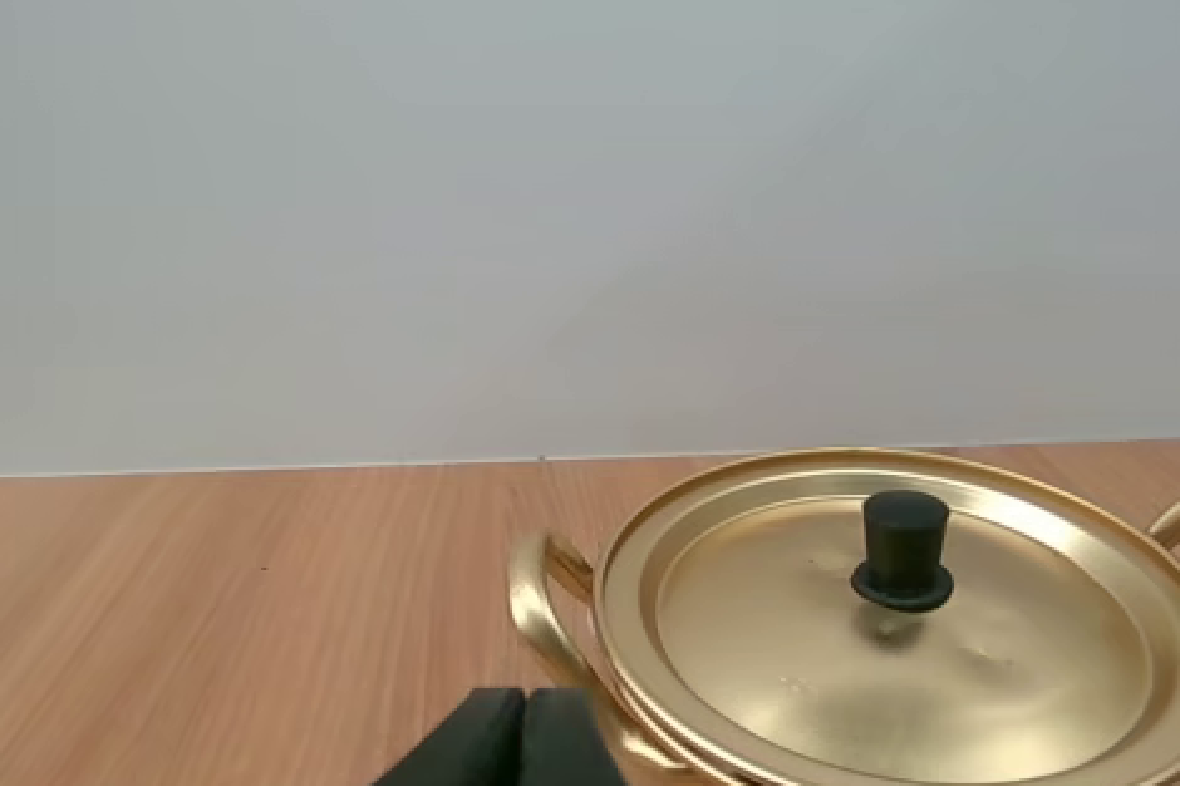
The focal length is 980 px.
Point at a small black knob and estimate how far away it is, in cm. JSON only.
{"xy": [905, 576], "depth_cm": 25.9}
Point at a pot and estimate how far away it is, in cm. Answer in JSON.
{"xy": [887, 676], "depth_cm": 24.4}
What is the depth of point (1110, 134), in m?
0.439
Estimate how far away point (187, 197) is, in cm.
42.7
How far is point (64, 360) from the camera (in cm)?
46.0
